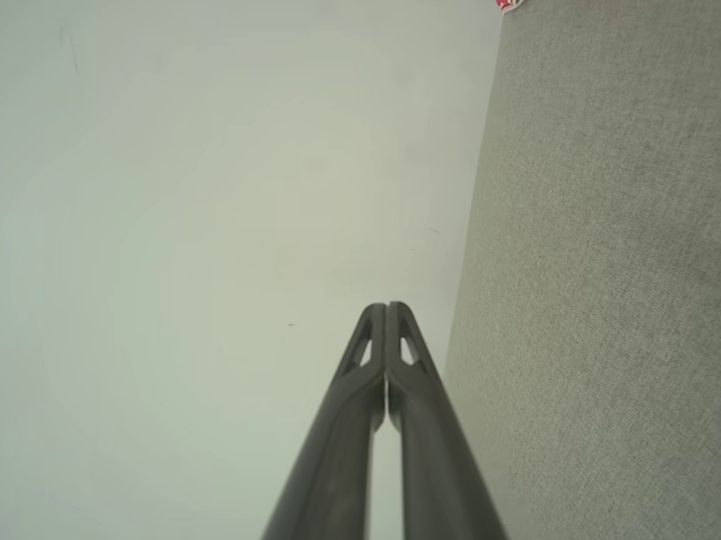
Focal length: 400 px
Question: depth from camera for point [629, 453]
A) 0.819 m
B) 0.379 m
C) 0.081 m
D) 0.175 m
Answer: D) 0.175 m

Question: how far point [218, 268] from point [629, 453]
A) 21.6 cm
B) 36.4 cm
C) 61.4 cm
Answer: C) 61.4 cm

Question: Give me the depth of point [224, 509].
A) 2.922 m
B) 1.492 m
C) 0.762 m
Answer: C) 0.762 m

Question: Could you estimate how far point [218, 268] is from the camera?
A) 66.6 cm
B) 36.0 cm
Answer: A) 66.6 cm

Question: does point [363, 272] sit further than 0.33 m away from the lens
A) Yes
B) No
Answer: A) Yes

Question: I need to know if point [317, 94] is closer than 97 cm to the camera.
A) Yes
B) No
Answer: A) Yes

